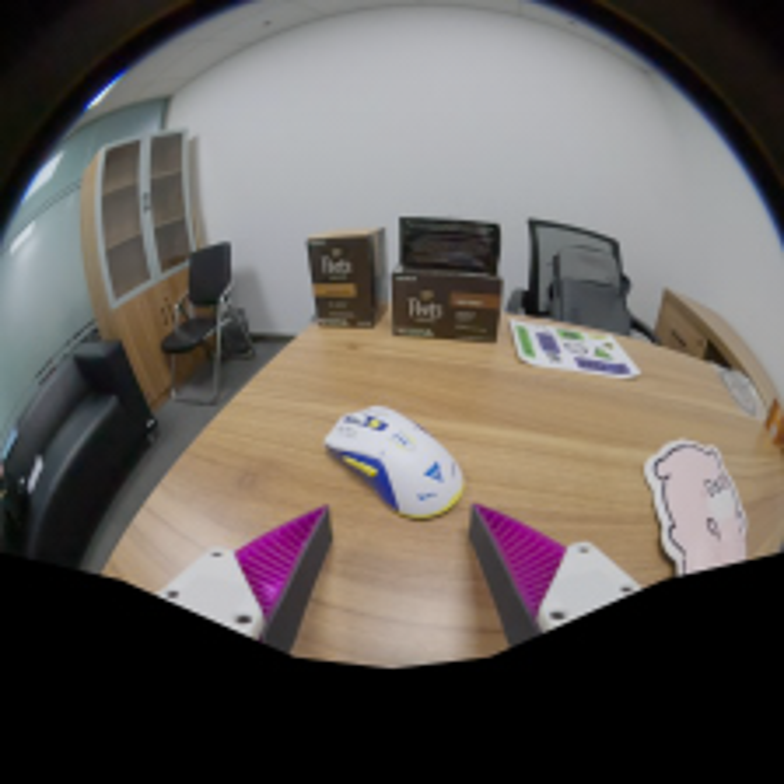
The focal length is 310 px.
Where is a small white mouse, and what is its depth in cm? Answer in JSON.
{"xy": [404, 463], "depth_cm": 21.5}
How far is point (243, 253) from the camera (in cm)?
175.7
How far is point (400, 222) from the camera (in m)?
0.362
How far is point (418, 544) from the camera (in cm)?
19.4
